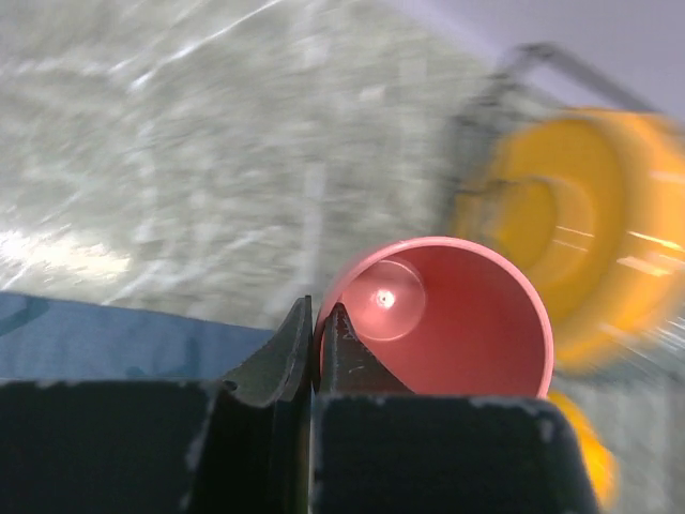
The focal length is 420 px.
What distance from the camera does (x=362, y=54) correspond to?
374mm

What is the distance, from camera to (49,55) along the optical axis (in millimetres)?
267

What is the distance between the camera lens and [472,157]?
1.393ft

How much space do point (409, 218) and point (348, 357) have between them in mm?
306

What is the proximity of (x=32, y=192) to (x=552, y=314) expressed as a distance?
341 millimetres

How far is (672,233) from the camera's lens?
227 mm

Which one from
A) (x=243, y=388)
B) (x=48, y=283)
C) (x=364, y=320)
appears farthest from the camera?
(x=48, y=283)

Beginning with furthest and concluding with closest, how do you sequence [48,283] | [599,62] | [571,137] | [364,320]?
[599,62], [571,137], [48,283], [364,320]

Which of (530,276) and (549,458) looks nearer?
(549,458)

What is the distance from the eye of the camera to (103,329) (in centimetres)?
26.9

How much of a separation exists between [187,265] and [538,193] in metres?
0.259

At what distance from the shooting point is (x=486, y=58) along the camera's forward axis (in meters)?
0.443

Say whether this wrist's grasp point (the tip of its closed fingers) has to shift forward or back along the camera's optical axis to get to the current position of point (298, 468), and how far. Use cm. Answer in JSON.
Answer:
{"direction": "back", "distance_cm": 7.9}

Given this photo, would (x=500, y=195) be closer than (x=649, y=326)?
No

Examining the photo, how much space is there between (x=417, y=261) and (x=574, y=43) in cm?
36.7

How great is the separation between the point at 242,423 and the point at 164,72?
1.041ft

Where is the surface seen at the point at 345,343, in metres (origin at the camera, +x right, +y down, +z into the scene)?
(0.001, 0.020, 0.101)

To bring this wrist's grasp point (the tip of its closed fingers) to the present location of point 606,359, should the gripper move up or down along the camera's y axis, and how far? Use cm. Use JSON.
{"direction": "down", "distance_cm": 4.4}

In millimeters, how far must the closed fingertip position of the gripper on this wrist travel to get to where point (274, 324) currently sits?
183

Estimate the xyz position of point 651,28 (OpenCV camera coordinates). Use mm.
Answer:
(282, -211, 378)

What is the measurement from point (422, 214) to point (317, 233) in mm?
109

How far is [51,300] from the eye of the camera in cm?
25.8

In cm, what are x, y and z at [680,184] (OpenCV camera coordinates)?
(18.7, -4.1, 22.9)

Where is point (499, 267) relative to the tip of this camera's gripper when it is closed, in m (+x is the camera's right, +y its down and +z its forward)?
(0.059, -0.015, -0.008)

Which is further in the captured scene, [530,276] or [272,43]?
[272,43]

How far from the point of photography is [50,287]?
0.853 feet

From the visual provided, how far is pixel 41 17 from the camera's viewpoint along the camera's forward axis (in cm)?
26.6
